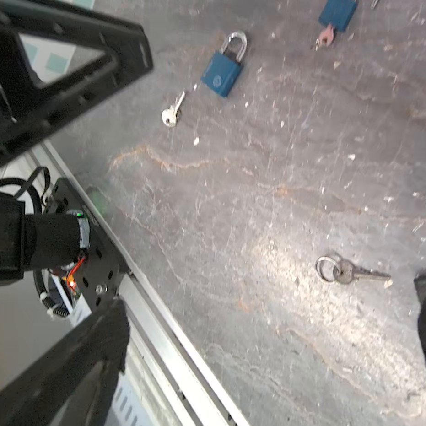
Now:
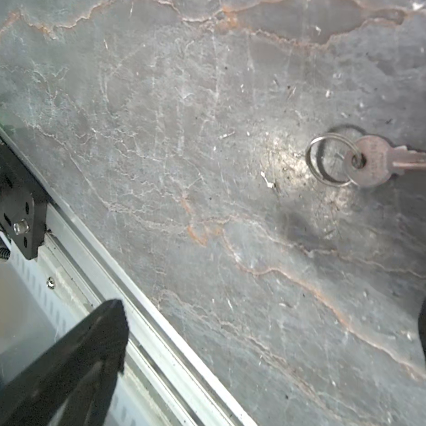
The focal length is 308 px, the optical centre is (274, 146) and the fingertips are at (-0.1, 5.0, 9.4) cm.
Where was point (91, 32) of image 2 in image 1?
[197, 174]
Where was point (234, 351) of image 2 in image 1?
[256, 387]
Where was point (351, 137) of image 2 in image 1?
[336, 259]
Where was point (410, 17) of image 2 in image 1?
[363, 212]
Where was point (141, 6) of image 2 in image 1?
[234, 171]
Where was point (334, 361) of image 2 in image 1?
[320, 389]
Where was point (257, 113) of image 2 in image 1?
[291, 239]
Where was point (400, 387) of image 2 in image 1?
[354, 402]
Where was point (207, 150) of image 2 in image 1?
[259, 254]
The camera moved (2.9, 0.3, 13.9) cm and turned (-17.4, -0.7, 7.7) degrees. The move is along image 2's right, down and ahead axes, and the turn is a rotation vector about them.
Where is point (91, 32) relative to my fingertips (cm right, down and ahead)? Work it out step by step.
In image 1: (197, 174)
Lens distortion: small
With the camera's turn undone = (197, 174) rotated by (17.4, 0.7, -7.7) degrees = (198, 90)
Disparity in x = 198 - 91 = 107 px
Pixels from centre = 198 - 274 = -76 px
Depth = (focal length * move right - pixels from centre * move ahead) / disparity = (308 * 2.9 - (-76) * 13.9) / 107 = (893.2 - (-1056.4)) / 107 = 1949.6 / 107 = 18.2 cm
Right of the camera ~ -10.9 cm
Down from the camera ~ -6.3 cm
Offset = (right, down, depth) - fingertips = (-10.9, -6.3, 18.2) - (-0.1, 5.0, 9.4) = (-10.8, -11.3, 8.8) cm
Between the fingers? no
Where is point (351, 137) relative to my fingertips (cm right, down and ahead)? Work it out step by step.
In image 1: (336, 259)
Lens distortion: small, but non-square pixels can throw off triangulation
Depth by eye ~ 11.0 cm
Right of the camera = (x - centre x) * depth / focal length = (351 - 274) * 11.0 / 308 = 2.8 cm
Down from the camera = (y - centre y) * depth / focal length = (137 - 146) * 11.0 / 308 = -0.3 cm
Offset = (right, down, depth) - fingertips = (2.8, -0.3, 11.0) - (-0.1, 5.0, 9.4) = (2.9, -5.3, 1.6) cm
Between the fingers? no
